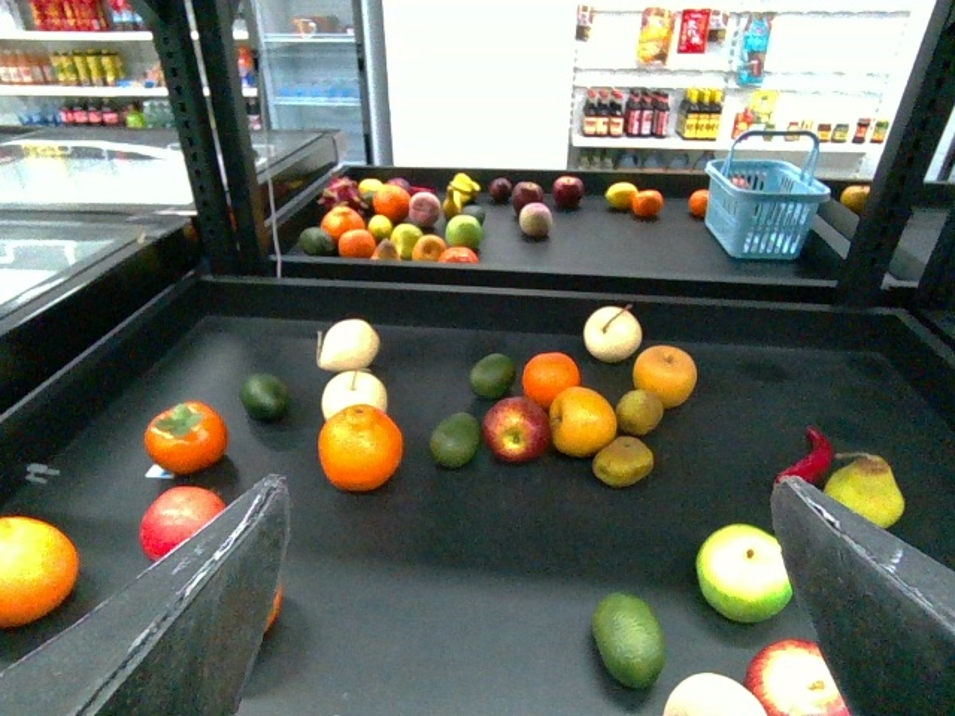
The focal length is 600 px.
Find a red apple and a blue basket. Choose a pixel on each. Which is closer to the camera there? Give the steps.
Red apple: pixel (515, 425), depth ≈ 70.6 cm
Blue basket: pixel (761, 220), depth ≈ 124.5 cm
Comparison: 70.6 < 124.5
Closer to the camera: red apple
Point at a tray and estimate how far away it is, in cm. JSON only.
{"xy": [445, 589], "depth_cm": 57.7}
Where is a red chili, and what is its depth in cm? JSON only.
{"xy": [813, 466], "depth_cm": 70.1}
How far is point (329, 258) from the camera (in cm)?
115.3
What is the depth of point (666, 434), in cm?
77.5
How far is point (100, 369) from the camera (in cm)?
82.6
